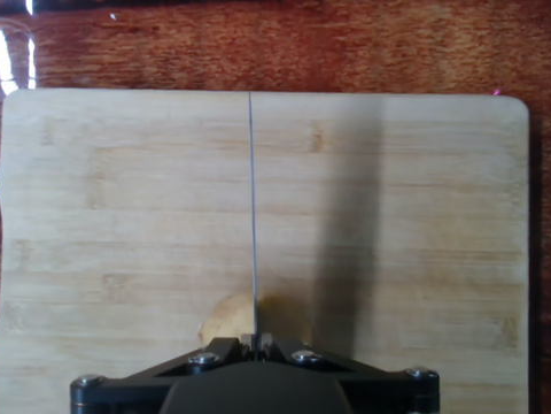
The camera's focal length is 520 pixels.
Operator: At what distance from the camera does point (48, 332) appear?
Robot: 0.323 meters
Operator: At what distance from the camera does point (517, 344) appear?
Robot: 0.318 meters
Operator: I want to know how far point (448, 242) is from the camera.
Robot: 0.320 meters
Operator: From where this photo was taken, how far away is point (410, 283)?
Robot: 0.320 meters
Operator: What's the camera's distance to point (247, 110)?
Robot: 0.327 meters
